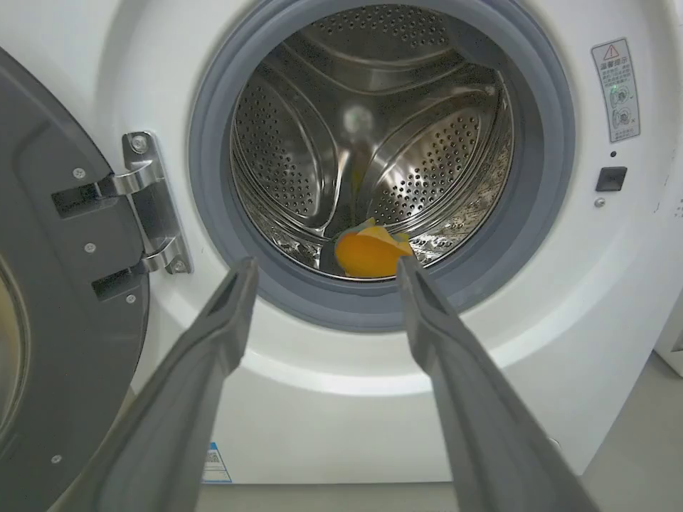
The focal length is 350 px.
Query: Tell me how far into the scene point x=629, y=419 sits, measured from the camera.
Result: 24.1 in
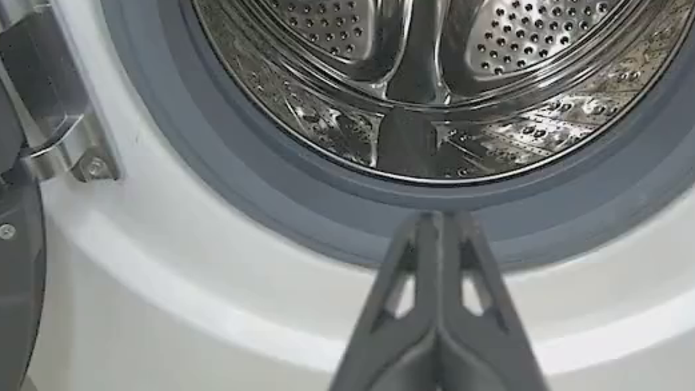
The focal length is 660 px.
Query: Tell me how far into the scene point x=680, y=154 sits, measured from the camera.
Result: 13.4 in
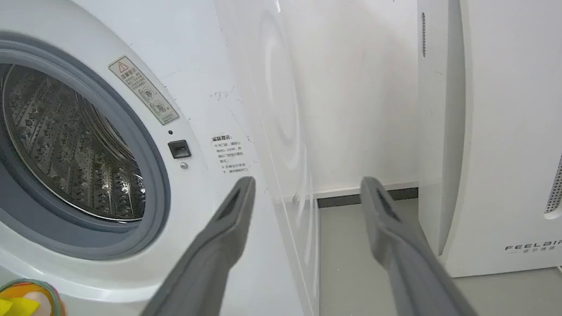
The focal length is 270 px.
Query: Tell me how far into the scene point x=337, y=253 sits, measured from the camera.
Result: 29.6 in
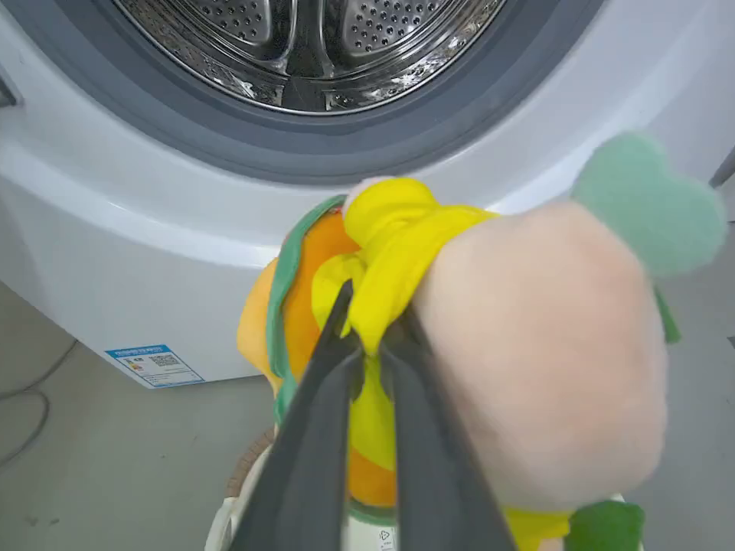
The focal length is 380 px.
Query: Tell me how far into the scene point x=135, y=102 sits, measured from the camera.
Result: 9.0 in
